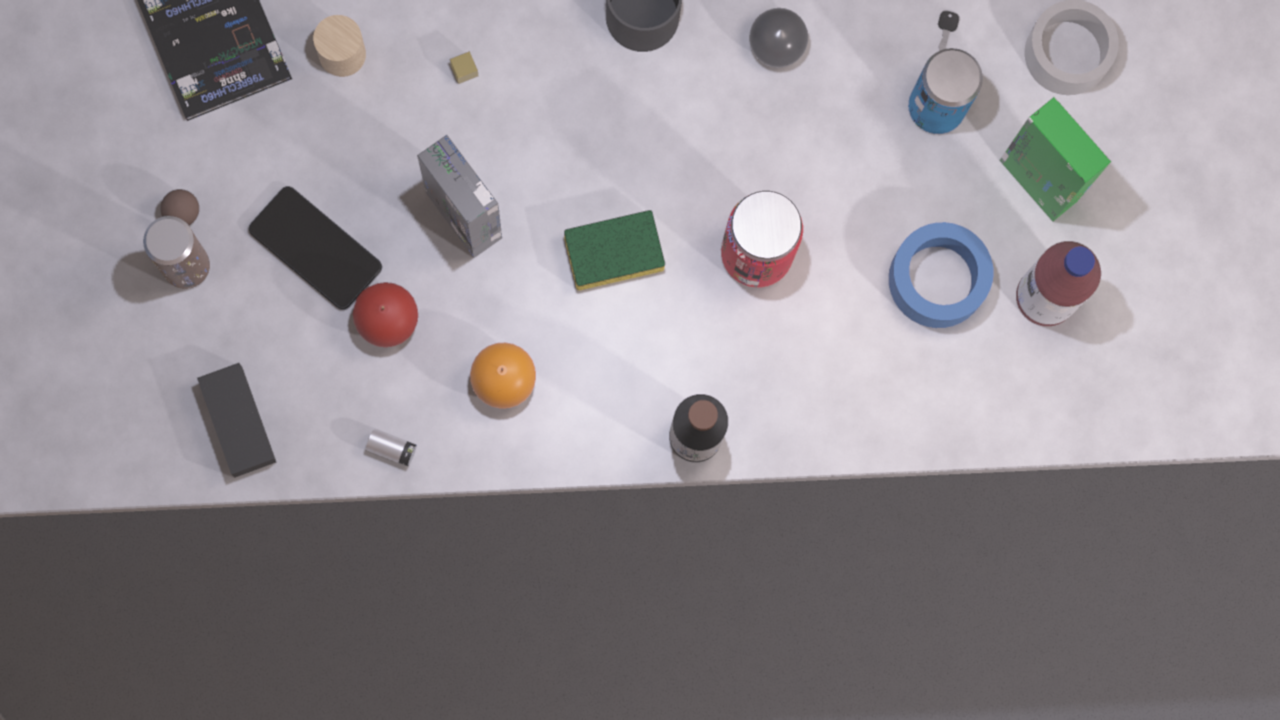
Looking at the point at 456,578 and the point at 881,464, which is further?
the point at 456,578

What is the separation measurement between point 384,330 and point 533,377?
169mm

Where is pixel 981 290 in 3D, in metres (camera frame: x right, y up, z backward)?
(0.375, 0.076, -2.735)

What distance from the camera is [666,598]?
3597mm

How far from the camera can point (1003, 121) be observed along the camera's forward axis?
2819mm

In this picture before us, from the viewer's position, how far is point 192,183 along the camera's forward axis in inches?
109.40

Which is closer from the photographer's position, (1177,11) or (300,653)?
(1177,11)

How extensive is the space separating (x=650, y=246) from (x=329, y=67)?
1.350ft

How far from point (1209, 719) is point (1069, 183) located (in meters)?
1.219

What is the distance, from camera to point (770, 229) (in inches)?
104.20

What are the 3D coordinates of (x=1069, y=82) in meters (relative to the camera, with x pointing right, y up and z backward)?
(0.479, 0.310, -2.779)

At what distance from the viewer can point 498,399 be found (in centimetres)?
269.3

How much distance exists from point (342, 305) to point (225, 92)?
277mm

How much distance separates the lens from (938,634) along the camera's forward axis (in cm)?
360.0

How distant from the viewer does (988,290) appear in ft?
8.973

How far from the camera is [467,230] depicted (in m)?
2.652
